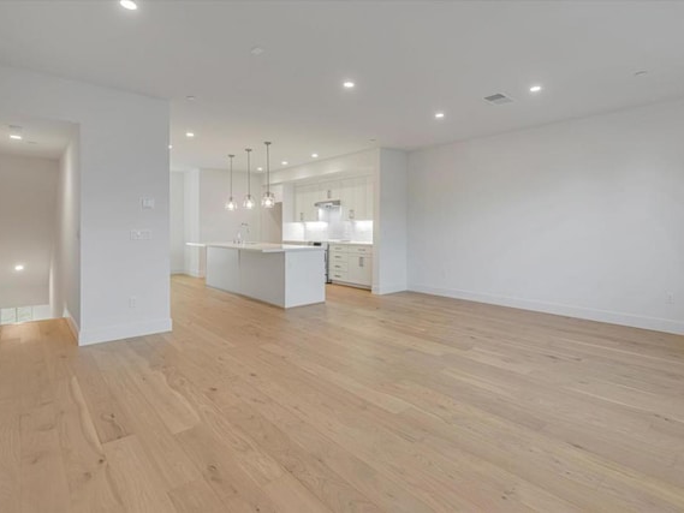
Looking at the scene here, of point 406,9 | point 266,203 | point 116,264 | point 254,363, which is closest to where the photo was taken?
point 406,9

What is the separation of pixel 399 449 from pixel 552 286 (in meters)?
4.37

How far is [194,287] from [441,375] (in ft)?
20.0

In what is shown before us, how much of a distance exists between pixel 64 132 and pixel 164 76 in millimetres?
1759

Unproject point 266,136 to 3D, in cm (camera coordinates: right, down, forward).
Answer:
(-121, -194, 602)

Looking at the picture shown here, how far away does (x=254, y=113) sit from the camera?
4.86 metres

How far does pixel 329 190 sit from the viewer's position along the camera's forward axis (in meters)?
8.76

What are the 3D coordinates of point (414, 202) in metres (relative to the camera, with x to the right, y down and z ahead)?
(1.43, -1.07, 7.22)

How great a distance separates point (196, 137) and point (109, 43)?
3106mm

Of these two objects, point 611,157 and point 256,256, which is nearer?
point 611,157

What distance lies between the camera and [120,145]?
4.10 meters

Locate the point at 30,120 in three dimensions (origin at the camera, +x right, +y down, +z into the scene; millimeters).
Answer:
(-3177, -1391, 3913)

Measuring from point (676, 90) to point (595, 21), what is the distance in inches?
88.0

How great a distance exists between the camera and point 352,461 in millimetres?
1961

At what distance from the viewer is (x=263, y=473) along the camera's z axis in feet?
6.15

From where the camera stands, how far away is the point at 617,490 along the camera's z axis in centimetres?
170

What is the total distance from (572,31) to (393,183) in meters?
4.37

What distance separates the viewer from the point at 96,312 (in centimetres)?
405

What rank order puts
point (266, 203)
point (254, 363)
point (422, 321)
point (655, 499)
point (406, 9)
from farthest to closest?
point (266, 203) → point (422, 321) → point (254, 363) → point (406, 9) → point (655, 499)

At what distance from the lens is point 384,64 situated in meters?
3.39

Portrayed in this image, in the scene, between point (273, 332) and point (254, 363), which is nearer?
point (254, 363)

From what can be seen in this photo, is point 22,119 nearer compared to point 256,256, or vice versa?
point 22,119

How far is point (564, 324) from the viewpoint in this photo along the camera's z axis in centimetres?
472
